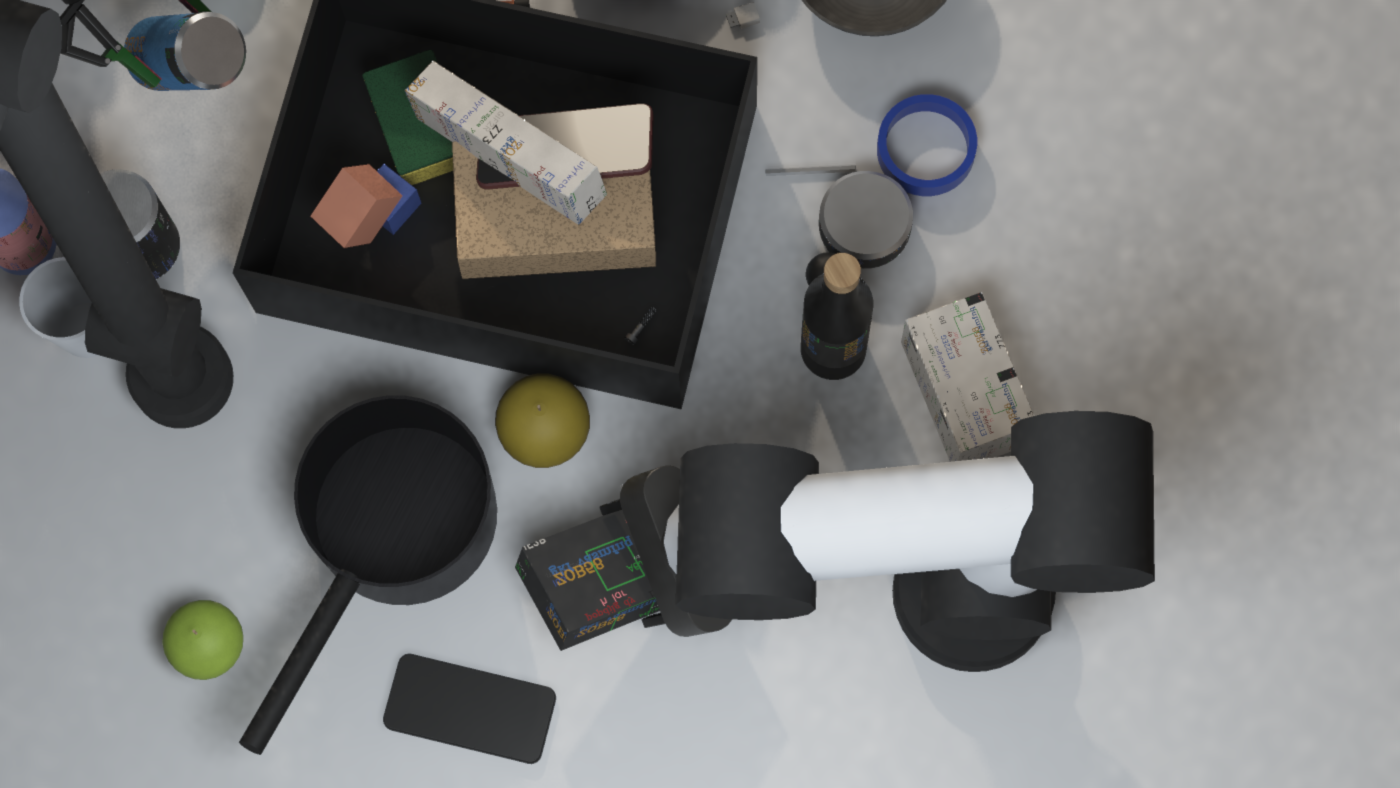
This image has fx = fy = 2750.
Query: What's the camera's distance to the bottle at pixel x=836, y=319?
A. 12 ft
B. 33 ft
C. 8 ft
D. 20 ft
Result: C.
Query: Estimate the camera's range to the box at pixel x=966, y=378.
A. 2 ft
B. 8 ft
C. 17 ft
D. 4 ft
Result: B.
Query: What's the depth to the point at x=828, y=373?
A. 2 ft
B. 5 ft
C. 8 ft
D. 3 ft
Result: C.
Query: Quick one: depth of the cup at pixel x=56, y=306?
A. 12 ft
B. 8 ft
C. 18 ft
D. 5 ft
Result: B.
Query: Camera distance of the can at pixel x=188, y=50?
A. 3 ft
B. 13 ft
C. 8 ft
D. 4 ft
Result: C.
Query: Is the distance from the camera to the point at x=1218, y=37 smaller than the distance from the camera to the point at x=126, y=312?
A. No
B. Yes
Result: A.
